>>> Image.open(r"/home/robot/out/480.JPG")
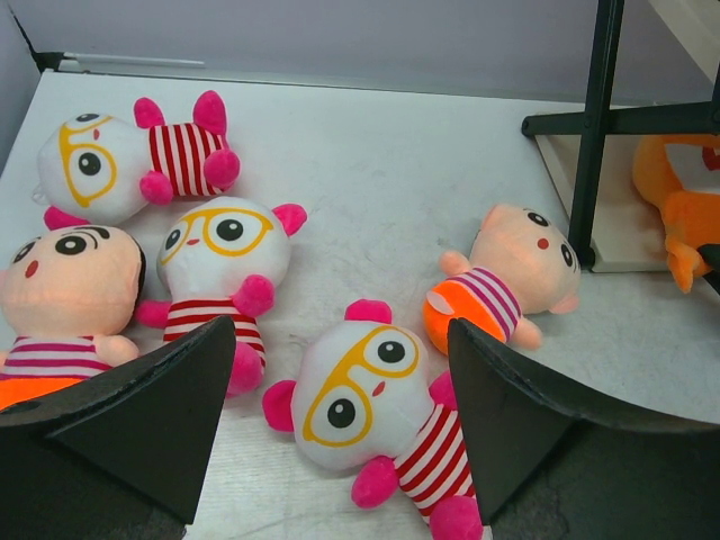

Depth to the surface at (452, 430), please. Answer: about 0.335 meters
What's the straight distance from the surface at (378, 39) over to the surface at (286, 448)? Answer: about 0.529 meters
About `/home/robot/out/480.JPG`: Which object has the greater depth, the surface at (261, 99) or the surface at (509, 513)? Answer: the surface at (261, 99)
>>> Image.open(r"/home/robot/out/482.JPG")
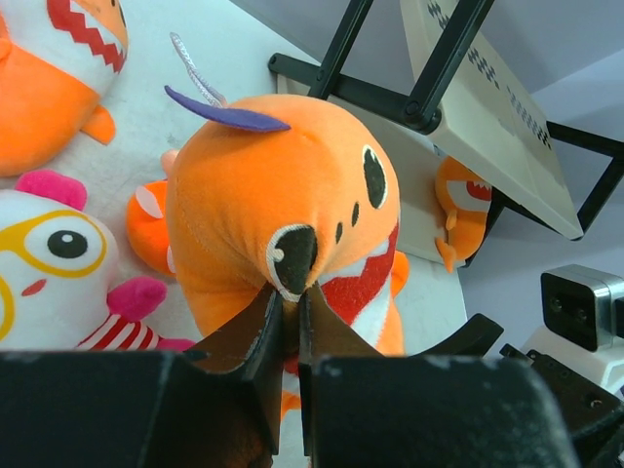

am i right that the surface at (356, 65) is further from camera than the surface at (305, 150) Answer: yes
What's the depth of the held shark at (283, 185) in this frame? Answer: about 0.121 meters
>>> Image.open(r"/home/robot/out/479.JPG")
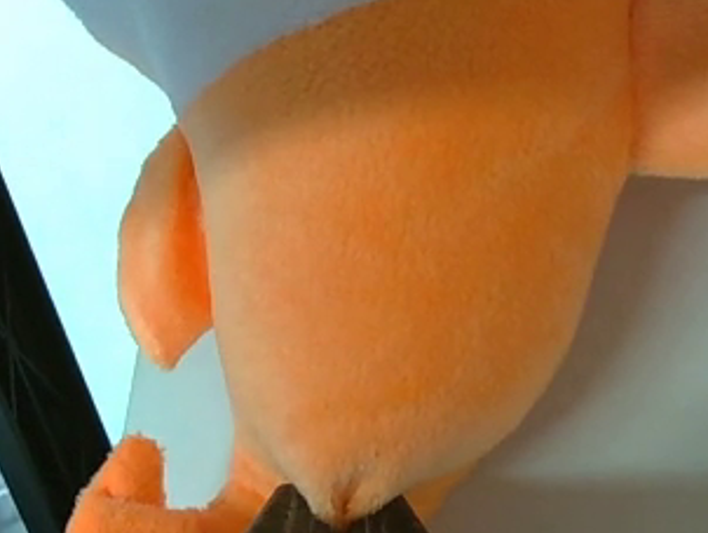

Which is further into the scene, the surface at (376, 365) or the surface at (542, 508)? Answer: the surface at (542, 508)
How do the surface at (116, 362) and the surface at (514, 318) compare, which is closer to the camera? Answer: the surface at (514, 318)
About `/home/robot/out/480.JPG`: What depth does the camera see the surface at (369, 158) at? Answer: about 0.555 meters
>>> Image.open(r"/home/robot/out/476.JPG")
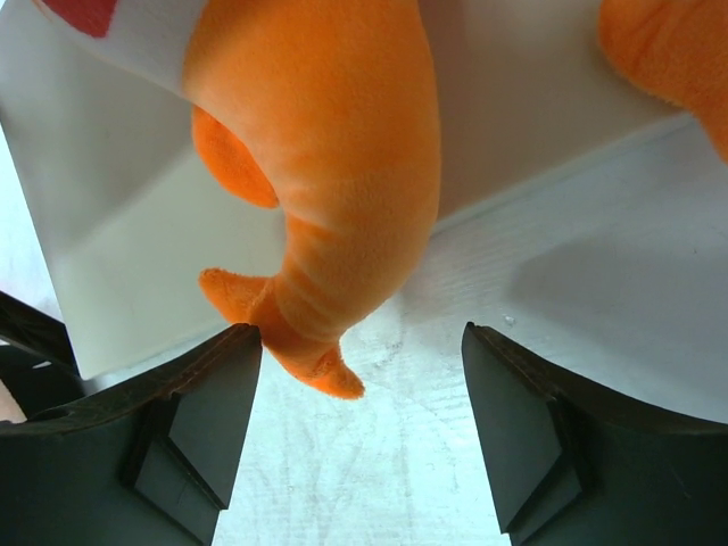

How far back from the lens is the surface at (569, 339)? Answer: about 0.155 meters
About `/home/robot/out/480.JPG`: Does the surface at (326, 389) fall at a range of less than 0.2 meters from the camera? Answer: no
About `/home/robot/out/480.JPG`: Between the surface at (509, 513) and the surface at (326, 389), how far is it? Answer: about 0.244 meters
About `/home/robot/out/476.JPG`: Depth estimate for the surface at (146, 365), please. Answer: about 0.301 meters
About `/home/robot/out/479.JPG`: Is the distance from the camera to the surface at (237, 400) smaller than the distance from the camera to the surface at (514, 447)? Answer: yes
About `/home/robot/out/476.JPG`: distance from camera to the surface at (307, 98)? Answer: about 0.107 meters
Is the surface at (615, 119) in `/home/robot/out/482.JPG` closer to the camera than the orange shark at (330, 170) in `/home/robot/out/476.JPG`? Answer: no
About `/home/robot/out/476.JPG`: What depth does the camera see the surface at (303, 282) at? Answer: about 0.136 meters
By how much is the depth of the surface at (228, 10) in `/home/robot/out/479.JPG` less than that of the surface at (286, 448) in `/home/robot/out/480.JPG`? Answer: 0.240 meters
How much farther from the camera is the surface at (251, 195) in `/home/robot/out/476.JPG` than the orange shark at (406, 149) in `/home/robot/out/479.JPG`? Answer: 0.047 meters
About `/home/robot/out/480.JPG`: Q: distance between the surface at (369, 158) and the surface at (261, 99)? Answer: about 0.167 meters
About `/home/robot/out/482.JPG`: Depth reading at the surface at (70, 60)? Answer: about 0.281 meters
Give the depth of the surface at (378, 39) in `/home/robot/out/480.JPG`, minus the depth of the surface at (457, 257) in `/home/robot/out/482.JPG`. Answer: -0.109 meters
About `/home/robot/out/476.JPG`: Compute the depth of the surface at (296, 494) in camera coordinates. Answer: about 0.246 meters
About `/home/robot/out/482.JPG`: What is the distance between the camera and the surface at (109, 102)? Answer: about 0.365 meters
